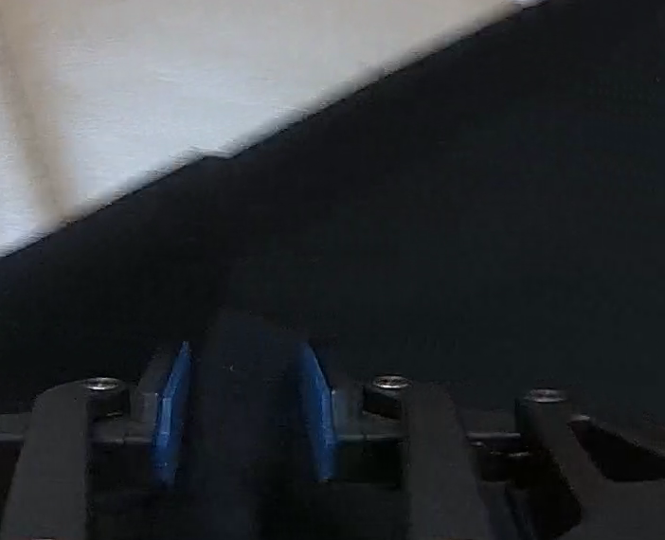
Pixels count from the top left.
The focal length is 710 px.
Input: Work out whether the spot at pixel [323, 13] or the spot at pixel [241, 231] is the more distant one.
Output: The spot at pixel [323, 13]
Input: Would you say the spot at pixel [123, 277] or the spot at pixel [575, 144] is farther from the camera?
Output: The spot at pixel [575, 144]
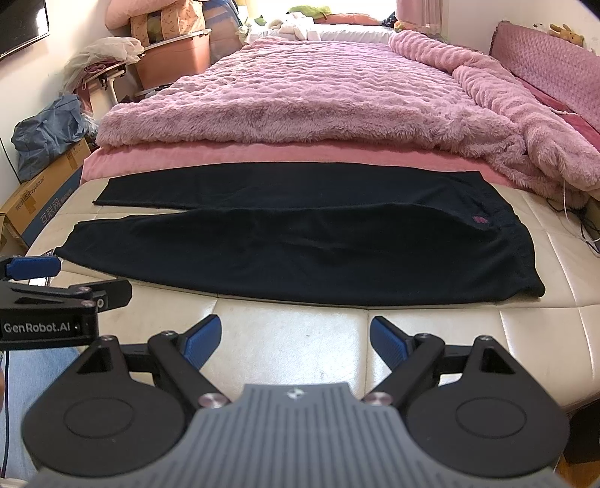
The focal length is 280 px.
Input: Work out whether the spot at pixel [83, 147] or the spot at pixel [208, 231] is the more distant one.
Output: The spot at pixel [83, 147]
Input: Would you say the spot at pixel [249, 238] or the spot at pixel [175, 166] is farther from the camera?
Output: The spot at pixel [175, 166]
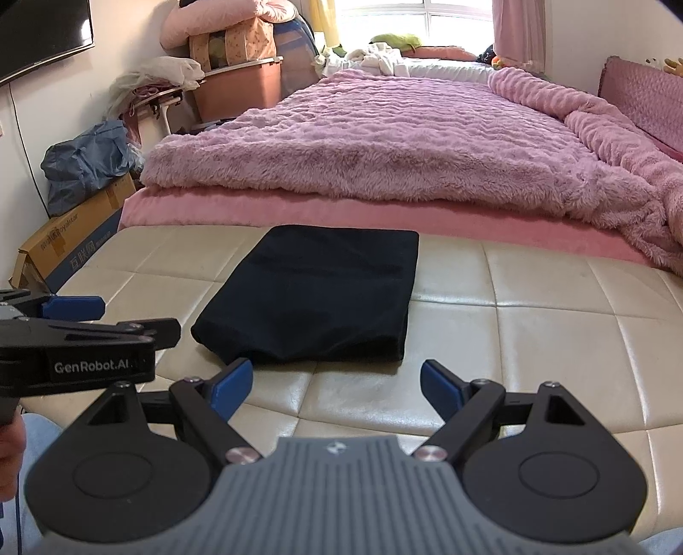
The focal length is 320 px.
Input: Work out whether the spot at pixel [343, 101] or the spot at pixel [530, 327] is the more distant one.
Output: The spot at pixel [343, 101]
Input: Would you say the spot at pixel [307, 198] or the spot at pixel [327, 49] is farther from the camera?
Output: The spot at pixel [327, 49]
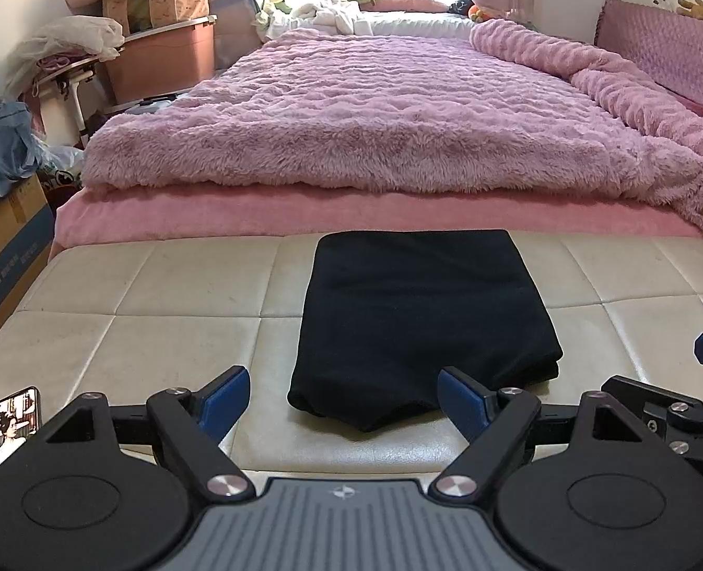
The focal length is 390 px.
Input: Work out whether the spot at pixel [596, 295] or the spot at pixel [254, 562] is the more distant one.
Output: The spot at pixel [596, 295]
Input: Would you say the spot at pixel [45, 245] or the spot at pixel [390, 505] is farther from the camera?
Output: The spot at pixel [45, 245]
